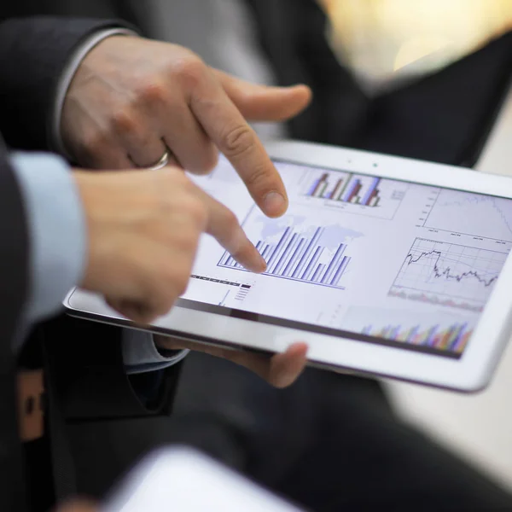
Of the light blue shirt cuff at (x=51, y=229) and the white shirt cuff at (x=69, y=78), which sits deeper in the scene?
The white shirt cuff.
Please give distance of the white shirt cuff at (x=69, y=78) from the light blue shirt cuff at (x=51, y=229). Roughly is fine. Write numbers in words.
Nine inches.
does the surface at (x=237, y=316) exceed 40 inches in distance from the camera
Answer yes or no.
No.
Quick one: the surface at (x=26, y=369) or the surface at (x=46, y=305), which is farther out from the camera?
The surface at (x=26, y=369).
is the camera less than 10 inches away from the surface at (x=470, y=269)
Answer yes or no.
No.
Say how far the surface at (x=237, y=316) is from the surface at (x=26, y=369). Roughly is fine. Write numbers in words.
Five inches.
